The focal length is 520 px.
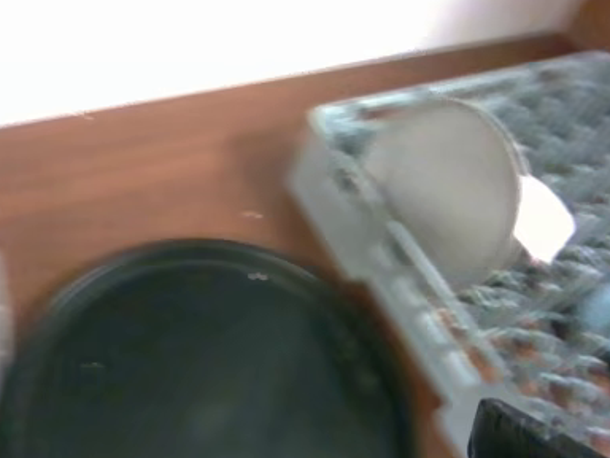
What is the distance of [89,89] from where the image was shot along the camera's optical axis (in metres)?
0.627

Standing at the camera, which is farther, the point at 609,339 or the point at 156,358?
the point at 609,339

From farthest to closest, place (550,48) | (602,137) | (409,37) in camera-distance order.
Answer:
1. (550,48)
2. (409,37)
3. (602,137)

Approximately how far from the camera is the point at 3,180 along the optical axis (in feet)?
1.793

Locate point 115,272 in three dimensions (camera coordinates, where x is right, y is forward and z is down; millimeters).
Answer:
(-190, 493, 44)

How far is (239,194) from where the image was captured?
2.018 ft

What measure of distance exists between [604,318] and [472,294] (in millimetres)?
121

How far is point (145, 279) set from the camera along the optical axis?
509 mm

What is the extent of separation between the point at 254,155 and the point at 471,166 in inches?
10.72

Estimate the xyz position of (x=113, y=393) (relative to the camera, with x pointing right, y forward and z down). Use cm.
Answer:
(-17.0, 43.3, 14.6)

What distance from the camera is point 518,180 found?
0.477 m

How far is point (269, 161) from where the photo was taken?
0.661 meters

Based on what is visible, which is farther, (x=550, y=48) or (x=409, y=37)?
(x=550, y=48)

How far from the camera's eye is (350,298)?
0.551 m

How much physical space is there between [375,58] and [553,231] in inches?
17.08

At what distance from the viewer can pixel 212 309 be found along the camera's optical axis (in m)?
0.509

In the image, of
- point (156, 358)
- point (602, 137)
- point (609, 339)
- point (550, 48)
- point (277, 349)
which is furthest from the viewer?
point (550, 48)

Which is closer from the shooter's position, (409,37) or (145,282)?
(145,282)

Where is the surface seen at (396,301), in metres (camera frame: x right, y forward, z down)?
(0.086, 0.519, 0.071)

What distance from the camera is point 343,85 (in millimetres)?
795

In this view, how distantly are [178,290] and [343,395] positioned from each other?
190mm

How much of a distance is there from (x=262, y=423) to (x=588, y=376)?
0.325 metres

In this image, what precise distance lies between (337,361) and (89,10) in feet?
1.518
